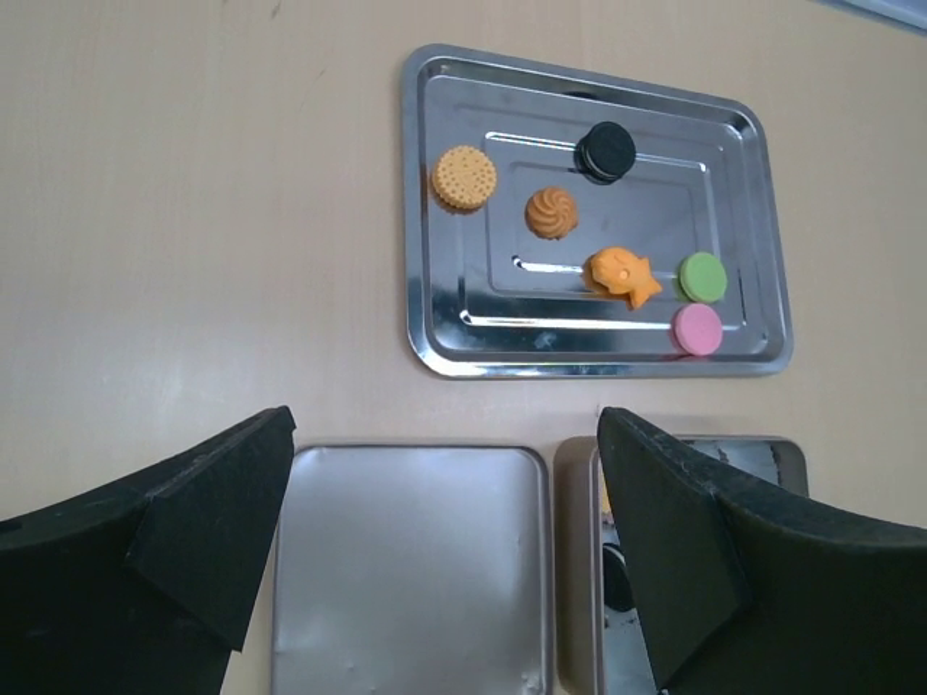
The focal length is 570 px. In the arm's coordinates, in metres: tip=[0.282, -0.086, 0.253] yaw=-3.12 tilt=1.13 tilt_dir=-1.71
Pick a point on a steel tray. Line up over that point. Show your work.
Steel tray: at (436, 312)
Where the gripper would land: (346, 456)
Error right in the image ≈ 0.060 m
Error up in the image ≈ 0.103 m
Image right, in the arm's axes = (cos(yaw), sin(yaw)) = (cos(-3.12), sin(-3.12)) = (-1.000, -0.022)
Image up, in the arm's axes = (-sin(yaw), cos(yaw)) = (0.022, -1.000)
Move = error right × image right + error up × image up = 0.060 × (-1.000, -0.022) + 0.103 × (0.022, -1.000) = (-0.058, -0.104) m
New position = tip + move = (0.282, -0.086) + (-0.058, -0.104) = (0.224, -0.190) m
Distance to move = √((-0.058)² + (-0.104)²) = 0.119 m
Already lined up (within 0.02 m)? 0.119 ≥ 0.02, so no
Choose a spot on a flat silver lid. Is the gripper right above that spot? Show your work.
Flat silver lid: at (410, 565)
Where the gripper would land: (346, 456)
Error right in the image ≈ 0.044 m
Error up in the image ≈ -0.070 m
Image right, in the arm's axes = (cos(yaw), sin(yaw)) = (cos(-3.12), sin(-3.12)) = (-1.000, -0.022)
Image up, in the arm's axes = (-sin(yaw), cos(yaw)) = (0.022, -1.000)
Move = error right × image right + error up × image up = 0.044 × (-1.000, -0.022) + (-0.070) × (0.022, -1.000) = (-0.046, 0.069) m
New position = tip + move = (0.282, -0.086) + (-0.046, 0.069) = (0.236, -0.017) m
Distance to move = √((-0.046)² + 0.069²) = 0.083 m
Lined up (within 0.02 m)? 0.083 ≥ 0.02, so no
